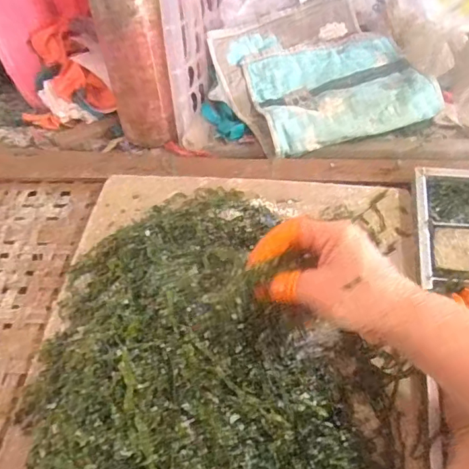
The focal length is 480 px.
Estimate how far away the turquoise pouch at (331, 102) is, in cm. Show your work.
Opposite edges: (266, 122), (435, 79)
Physical span ≈ 23.5 cm
Span in pixels = √((435 - 266)² + (122 - 79)²) = 174 px
Distance from the camera = focal length · physical span / span in pixels = 480 · 23.5 / 174 = 64.8 cm
